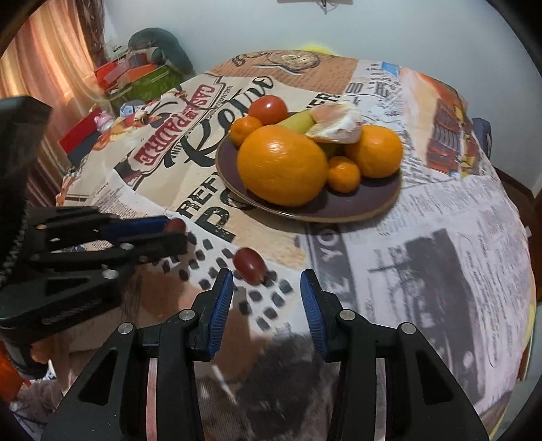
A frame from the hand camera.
the surface at 425,233 compared to the surface at 287,349, nearer:
the surface at 287,349
closer to viewer the bench at 440,271 vs the surface at 254,93:
the bench at 440,271
spatial distance the bench at 440,271 to the surface at 254,93:
37 centimeters
the surface at 254,60 camera distance:
39 centimeters
the surface at 349,216 z-depth:
14 centimeters
measured depth of the surface at 287,135:
13 centimeters
sensor-to-surface at 227,102 distance:
31 centimeters
